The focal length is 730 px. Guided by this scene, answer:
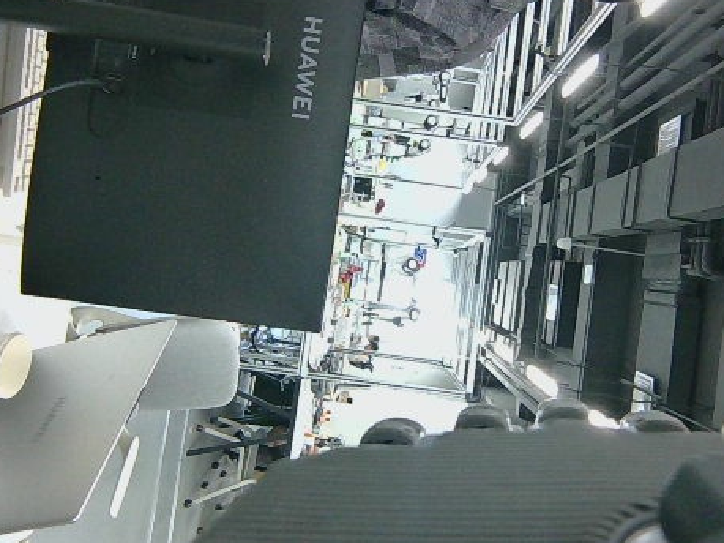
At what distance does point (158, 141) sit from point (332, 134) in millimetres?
176

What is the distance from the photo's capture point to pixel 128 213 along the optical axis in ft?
2.50

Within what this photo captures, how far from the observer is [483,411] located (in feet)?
0.46

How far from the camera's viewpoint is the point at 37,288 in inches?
30.71

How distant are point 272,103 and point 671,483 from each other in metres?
0.70

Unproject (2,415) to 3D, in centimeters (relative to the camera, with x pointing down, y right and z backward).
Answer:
(17.0, -42.5, -91.2)

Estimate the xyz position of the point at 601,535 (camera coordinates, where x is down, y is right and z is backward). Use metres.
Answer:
(0.031, 0.028, -0.085)

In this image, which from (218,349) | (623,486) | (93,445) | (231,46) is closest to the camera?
(623,486)

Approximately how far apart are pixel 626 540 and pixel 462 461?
2.7 centimetres

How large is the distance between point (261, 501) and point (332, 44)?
2.261ft

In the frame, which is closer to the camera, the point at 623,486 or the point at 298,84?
the point at 623,486

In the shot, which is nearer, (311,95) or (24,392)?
(311,95)

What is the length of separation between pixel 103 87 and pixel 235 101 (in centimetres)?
13.1

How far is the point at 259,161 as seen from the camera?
2.447ft

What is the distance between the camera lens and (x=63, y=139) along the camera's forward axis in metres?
0.77

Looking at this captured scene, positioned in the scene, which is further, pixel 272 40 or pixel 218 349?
pixel 218 349

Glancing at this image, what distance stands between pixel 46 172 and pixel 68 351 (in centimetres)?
30.3

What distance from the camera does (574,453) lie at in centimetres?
10.5

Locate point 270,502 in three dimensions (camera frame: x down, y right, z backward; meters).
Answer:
(0.030, -0.012, -0.099)

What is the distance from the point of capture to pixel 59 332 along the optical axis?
43.37 inches

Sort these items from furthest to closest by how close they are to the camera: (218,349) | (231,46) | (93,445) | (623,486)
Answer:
(218,349) → (93,445) → (231,46) → (623,486)

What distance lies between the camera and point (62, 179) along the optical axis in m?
0.77

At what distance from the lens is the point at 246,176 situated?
74.8 centimetres
